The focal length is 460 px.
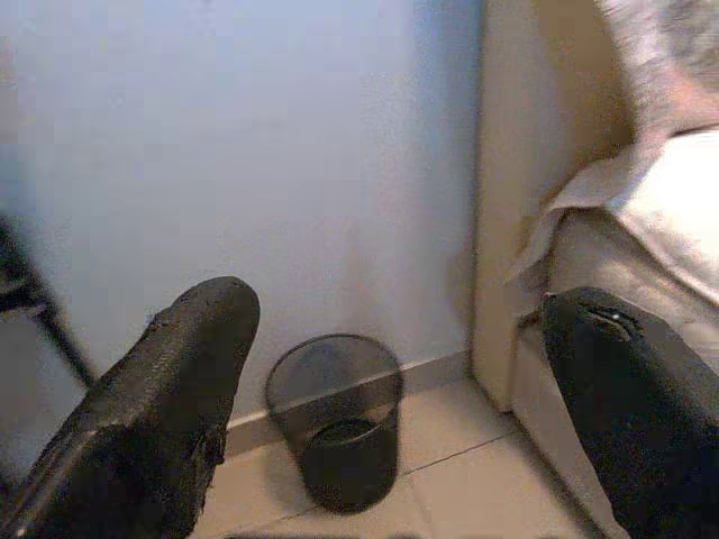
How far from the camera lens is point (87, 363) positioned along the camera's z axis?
807 millimetres

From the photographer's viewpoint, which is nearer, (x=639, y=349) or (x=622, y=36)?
(x=639, y=349)

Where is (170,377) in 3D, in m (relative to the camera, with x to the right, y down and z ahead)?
(-0.028, 0.015, 0.065)

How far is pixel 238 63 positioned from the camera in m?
0.655

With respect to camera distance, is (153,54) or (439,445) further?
(439,445)

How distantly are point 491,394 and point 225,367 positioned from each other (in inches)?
40.10

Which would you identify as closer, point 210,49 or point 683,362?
point 683,362

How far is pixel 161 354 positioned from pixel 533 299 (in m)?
0.796

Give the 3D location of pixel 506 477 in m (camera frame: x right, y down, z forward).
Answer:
(0.275, 0.401, 0.877)

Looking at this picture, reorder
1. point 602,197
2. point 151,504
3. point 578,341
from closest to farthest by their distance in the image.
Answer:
point 151,504, point 578,341, point 602,197

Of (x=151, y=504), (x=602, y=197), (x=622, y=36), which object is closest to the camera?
(x=151, y=504)

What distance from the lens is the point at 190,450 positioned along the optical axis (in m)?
0.068

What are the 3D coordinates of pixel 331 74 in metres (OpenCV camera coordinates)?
(-0.048, -0.299, 0.697)

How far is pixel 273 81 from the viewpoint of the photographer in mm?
680

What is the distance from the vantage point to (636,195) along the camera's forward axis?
1.942 ft

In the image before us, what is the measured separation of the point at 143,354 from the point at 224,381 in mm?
16

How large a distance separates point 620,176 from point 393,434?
56.1 cm

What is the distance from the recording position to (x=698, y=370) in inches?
2.61

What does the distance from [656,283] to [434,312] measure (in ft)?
1.552

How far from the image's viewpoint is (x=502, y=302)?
866 millimetres

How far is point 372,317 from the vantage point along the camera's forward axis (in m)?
0.937

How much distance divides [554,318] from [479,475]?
906 mm

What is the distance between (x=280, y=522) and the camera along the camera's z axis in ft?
2.895
